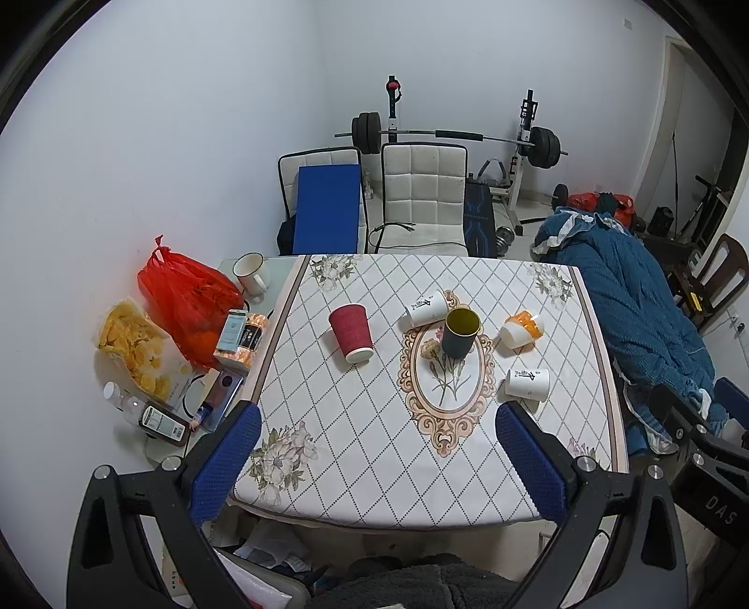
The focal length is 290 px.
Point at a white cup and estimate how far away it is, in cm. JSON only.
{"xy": [426, 307], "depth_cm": 64.6}
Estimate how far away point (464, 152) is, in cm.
113.1
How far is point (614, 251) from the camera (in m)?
1.284
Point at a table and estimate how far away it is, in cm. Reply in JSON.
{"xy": [422, 487], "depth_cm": 47.1}
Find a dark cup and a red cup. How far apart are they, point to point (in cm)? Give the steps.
Dark cup: at (461, 333), depth ≈ 59.2 cm
Red cup: at (351, 333), depth ≈ 61.2 cm
Gap across the image ≈ 23.4 cm
Depth gap = 61.2 − 59.2 = 2.0 cm
Total distance = √(gap across the image² + depth gap²) = √(23.4² + 2.0²) = 23.5 cm
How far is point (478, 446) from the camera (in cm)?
50.9
